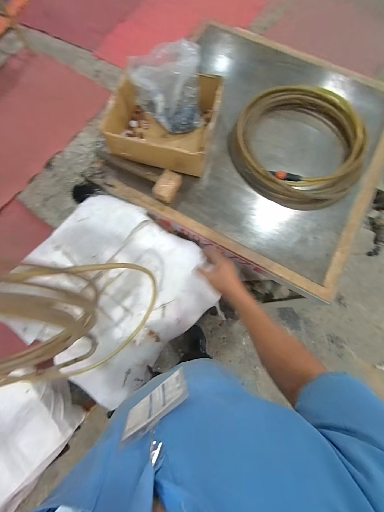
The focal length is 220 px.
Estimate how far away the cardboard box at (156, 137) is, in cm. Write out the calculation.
Edges: (100, 124), (215, 124)
Real size ≈ 37.1 cm
Size in pixels = 215 - 100 = 115 px
Depth = focal length × real size / size in pixels = 220 × 37.1 / 115 = 71.0 cm
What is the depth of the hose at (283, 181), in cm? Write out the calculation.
Edges: (228, 146), (367, 146)
Real size ≈ 45.0 cm
Size in pixels = 367 - 228 = 139 px
Depth = focal length × real size / size in pixels = 220 × 45.0 / 139 = 71.2 cm
